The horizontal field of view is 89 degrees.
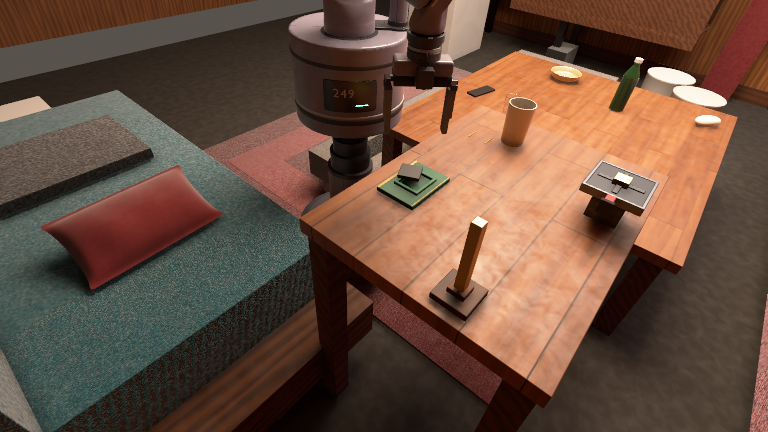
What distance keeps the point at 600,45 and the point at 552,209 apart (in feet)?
12.43

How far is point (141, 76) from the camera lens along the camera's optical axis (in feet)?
10.18

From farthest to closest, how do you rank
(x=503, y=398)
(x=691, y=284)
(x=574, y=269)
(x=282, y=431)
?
(x=691, y=284) → (x=282, y=431) → (x=574, y=269) → (x=503, y=398)

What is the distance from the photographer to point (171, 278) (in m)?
1.04

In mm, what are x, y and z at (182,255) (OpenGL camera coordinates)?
(-564, -111, -1100)

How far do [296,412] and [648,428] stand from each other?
3.813 ft

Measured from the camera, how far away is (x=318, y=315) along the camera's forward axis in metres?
1.06

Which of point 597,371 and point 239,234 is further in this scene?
point 597,371

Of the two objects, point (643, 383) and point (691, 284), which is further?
point (691, 284)

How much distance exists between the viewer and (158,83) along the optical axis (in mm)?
3025

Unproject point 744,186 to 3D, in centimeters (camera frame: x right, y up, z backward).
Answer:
(219.1, 17.9, -238.6)

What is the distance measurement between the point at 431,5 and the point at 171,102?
2.73 meters

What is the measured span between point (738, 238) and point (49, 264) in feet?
9.51

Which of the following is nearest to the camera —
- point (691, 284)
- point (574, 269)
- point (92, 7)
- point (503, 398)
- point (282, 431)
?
point (503, 398)

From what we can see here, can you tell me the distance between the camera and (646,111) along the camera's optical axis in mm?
2038

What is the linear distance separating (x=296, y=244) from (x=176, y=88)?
2483 mm

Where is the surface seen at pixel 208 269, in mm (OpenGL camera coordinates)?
(-477, -145, -1067)

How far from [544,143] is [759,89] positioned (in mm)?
3502

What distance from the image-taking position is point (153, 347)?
0.89 metres

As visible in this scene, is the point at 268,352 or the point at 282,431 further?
the point at 282,431

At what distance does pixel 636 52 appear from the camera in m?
3.67

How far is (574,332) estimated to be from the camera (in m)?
0.65

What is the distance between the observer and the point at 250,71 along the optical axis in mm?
3282
